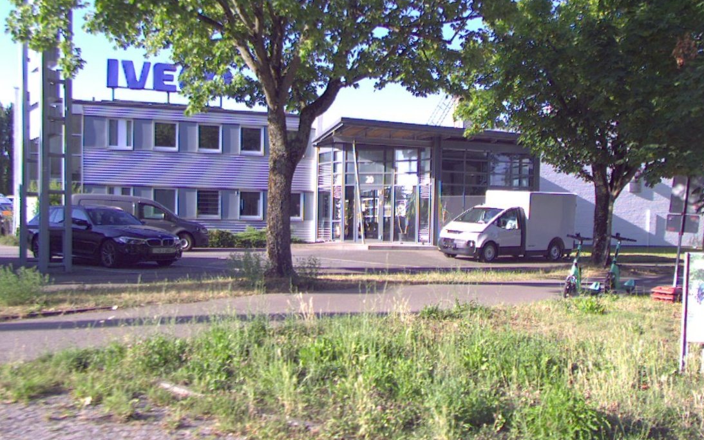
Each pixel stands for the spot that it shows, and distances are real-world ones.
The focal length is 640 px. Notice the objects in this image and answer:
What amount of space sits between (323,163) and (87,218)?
1565 cm

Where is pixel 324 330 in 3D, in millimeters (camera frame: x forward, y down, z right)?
(7107, 1195, -306)

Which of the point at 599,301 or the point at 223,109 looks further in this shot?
the point at 223,109

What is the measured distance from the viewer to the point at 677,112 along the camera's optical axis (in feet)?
32.6

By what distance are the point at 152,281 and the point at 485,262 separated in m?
11.5

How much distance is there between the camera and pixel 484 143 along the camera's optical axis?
87.0ft

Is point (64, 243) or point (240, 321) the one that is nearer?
point (240, 321)

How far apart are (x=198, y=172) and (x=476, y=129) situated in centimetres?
1214

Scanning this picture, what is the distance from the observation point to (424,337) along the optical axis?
23.5 ft

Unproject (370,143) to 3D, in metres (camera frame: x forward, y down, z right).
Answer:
(27.80, -3.14, 0.79)

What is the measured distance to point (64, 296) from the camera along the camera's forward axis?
29.4ft

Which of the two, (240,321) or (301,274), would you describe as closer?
(240,321)

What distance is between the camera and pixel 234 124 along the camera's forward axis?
94.3ft

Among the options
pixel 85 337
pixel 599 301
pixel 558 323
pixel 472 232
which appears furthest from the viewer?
pixel 472 232

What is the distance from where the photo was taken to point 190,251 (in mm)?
20310

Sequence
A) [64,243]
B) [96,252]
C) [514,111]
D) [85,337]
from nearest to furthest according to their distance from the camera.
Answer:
[85,337] → [64,243] → [96,252] → [514,111]

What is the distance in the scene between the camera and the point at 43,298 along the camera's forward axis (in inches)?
344

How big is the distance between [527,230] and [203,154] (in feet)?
47.1

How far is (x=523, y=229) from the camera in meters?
22.3

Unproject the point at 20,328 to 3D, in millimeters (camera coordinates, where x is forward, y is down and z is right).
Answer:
(7101, 1186, -3756)

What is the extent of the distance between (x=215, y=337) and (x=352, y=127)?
20.5 m

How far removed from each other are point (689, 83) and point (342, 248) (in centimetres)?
1484

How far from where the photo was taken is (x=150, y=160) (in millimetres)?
27670
